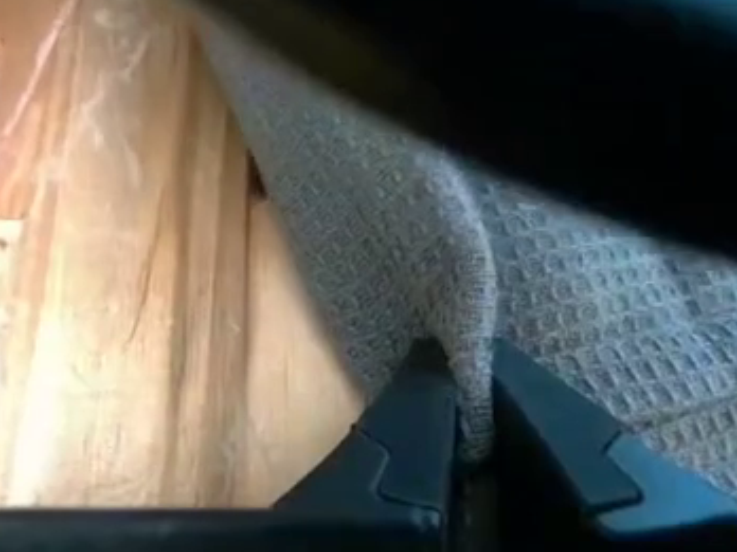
What's the distance from my viewpoint to the point at column 388, row 320?
11.2 centimeters
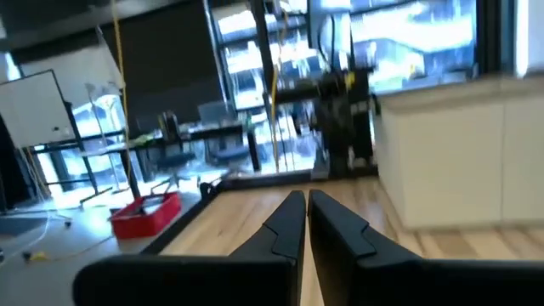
What's the distance from my viewpoint to the point at column 169, row 57?
335.7 centimeters
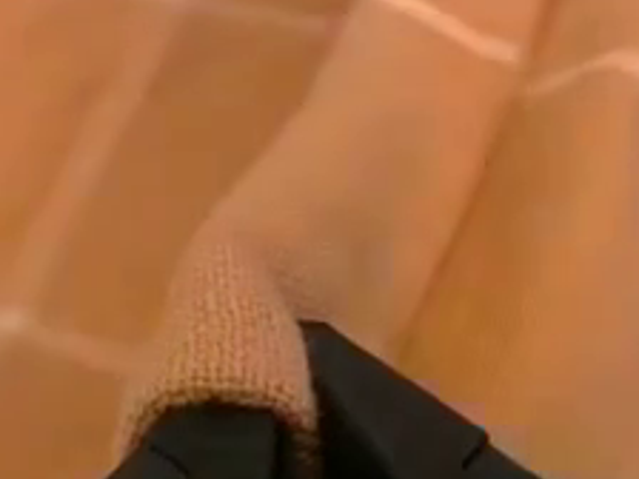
What's the distance from my viewpoint to the point at column 155, row 454?
7.3 centimeters
